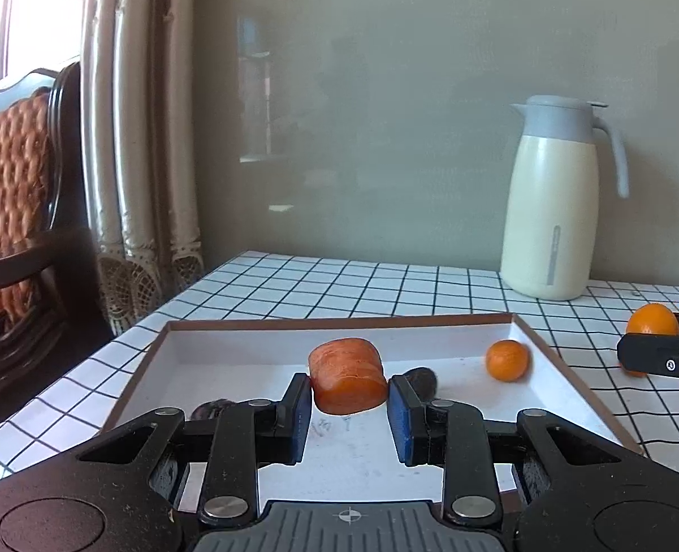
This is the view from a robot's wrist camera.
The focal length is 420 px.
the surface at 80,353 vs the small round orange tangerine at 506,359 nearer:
the small round orange tangerine at 506,359
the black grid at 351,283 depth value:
60 cm
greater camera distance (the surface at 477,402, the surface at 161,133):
the surface at 161,133
